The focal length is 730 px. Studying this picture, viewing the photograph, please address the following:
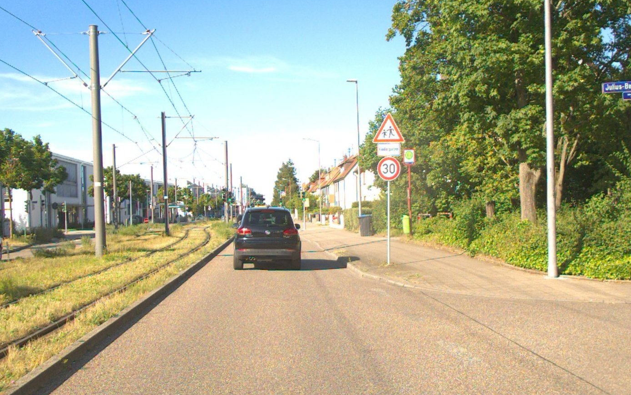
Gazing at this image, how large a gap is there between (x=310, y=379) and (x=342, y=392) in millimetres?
638

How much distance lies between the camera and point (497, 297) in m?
13.4

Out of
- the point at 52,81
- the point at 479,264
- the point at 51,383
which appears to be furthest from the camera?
the point at 52,81

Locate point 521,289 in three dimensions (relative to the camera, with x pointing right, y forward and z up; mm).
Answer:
(3911, 13995, -1674)

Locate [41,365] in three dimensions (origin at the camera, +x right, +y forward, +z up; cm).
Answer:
(-262, 693, -153)

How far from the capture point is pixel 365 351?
825cm

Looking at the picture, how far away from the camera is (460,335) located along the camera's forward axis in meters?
9.29

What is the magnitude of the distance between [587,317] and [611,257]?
5481 millimetres

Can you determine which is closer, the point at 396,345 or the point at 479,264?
the point at 396,345

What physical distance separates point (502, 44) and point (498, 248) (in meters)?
4.92

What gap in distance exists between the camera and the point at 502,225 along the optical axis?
19.0 metres

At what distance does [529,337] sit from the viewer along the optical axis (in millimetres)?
9092

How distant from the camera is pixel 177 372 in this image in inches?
281

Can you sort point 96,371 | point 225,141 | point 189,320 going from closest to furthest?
point 96,371 → point 189,320 → point 225,141

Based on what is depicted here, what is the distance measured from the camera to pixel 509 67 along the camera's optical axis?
57.7 feet

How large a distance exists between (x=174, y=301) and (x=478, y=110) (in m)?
11.0

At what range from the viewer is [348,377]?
22.7 feet

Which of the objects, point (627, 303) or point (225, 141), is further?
point (225, 141)

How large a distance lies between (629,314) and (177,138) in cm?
3574

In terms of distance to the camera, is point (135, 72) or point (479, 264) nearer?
point (479, 264)

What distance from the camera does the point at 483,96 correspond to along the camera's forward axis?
18.6 meters

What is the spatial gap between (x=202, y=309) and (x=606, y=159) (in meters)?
12.6

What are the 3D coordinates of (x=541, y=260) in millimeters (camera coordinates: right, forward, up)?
(5124, 16741, -1352)
